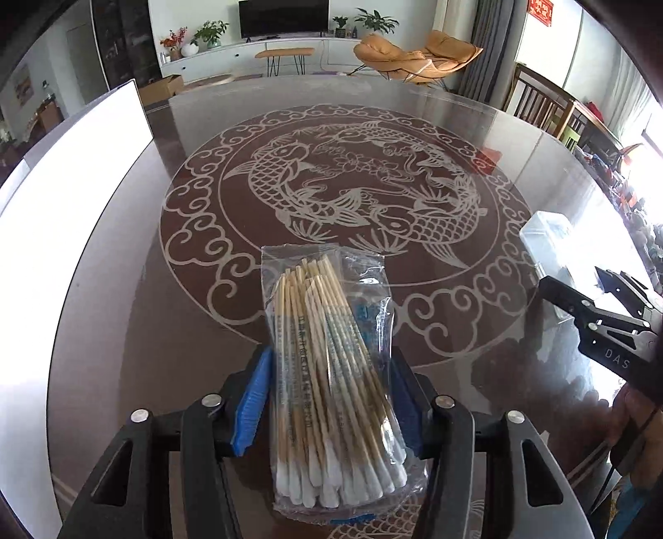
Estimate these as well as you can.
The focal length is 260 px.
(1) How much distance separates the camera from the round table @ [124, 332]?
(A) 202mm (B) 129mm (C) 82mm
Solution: B
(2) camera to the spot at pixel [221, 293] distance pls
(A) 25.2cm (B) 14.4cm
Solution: B
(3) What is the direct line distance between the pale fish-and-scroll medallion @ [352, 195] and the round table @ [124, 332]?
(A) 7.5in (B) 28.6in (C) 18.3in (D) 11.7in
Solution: A
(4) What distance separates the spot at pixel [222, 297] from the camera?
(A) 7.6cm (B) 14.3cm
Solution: B
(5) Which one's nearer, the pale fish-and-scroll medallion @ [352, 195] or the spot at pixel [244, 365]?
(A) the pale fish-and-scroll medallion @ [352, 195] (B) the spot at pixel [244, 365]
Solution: B
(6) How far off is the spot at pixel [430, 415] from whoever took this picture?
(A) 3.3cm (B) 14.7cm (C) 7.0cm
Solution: C
